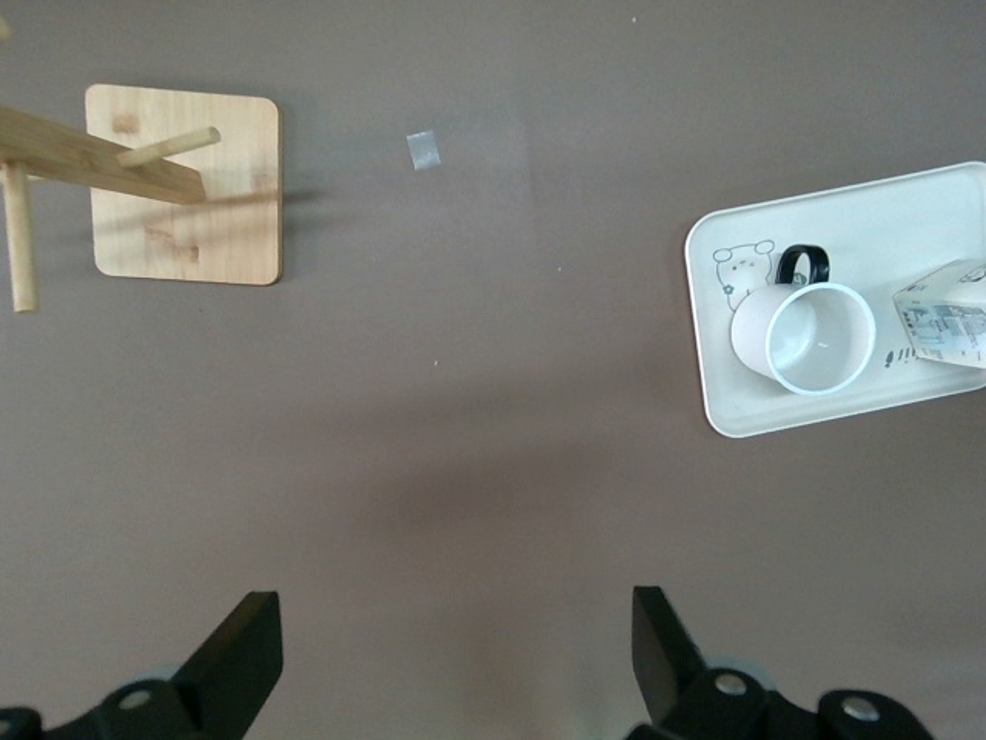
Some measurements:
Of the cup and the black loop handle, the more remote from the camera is the cup.
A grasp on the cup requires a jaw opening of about 0.11m.
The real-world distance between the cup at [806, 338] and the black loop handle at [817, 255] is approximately 0.11m.
